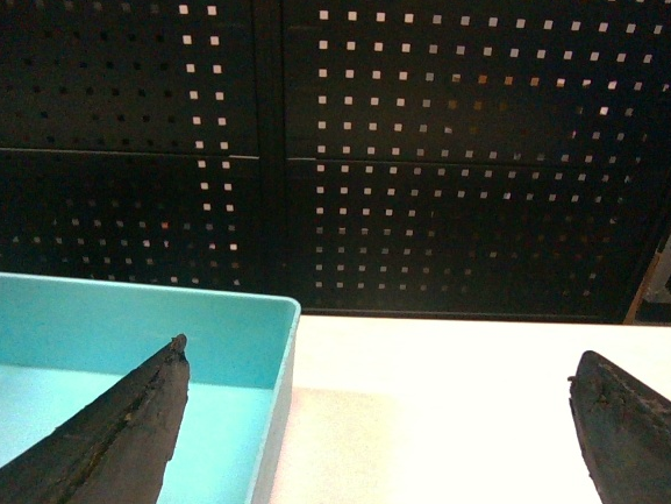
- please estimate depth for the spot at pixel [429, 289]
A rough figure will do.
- about 33 in
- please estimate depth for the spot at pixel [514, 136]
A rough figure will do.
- about 27 in
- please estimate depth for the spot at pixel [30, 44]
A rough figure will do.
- about 25 in
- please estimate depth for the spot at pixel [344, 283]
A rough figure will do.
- about 32 in
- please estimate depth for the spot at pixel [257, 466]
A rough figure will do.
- about 10 in
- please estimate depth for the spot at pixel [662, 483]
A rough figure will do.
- about 3 in
